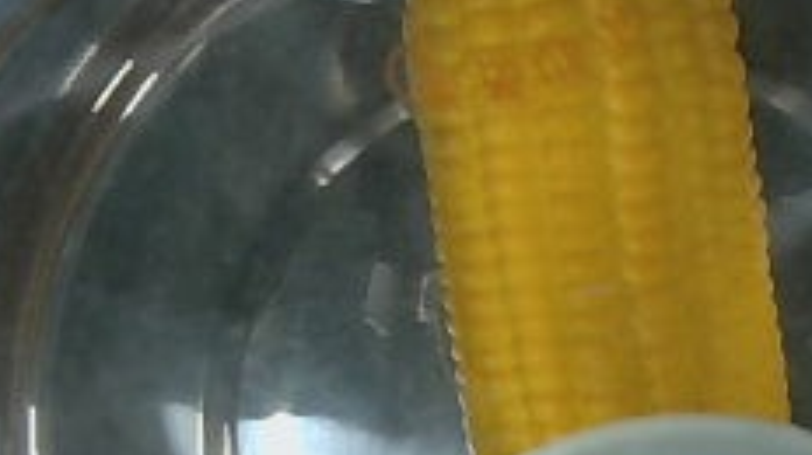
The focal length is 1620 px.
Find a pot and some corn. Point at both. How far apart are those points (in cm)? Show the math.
Pot: at (19, 418), depth ≈ 22.8 cm
Corn: at (579, 78), depth ≈ 21.7 cm
Gap across the image ≈ 9.2 cm
Depth gap = 22.8 − 21.7 = 1.1 cm
Total distance = √(gap across the image² + depth gap²) = √(9.2² + 1.1²) = 9.3 cm
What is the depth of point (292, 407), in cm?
26.7
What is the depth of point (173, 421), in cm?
25.4
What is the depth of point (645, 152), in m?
0.219
